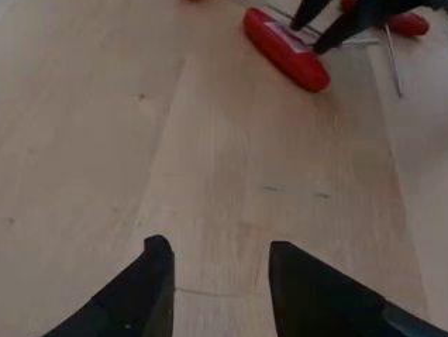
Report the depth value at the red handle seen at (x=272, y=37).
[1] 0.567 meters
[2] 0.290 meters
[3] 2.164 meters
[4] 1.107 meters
[2]
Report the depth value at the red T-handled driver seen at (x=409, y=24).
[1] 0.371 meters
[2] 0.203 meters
[1]
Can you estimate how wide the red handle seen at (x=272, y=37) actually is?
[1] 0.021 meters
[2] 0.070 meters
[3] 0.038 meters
[1]
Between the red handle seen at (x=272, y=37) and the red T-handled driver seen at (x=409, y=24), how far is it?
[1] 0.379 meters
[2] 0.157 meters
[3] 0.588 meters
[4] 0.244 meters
[2]
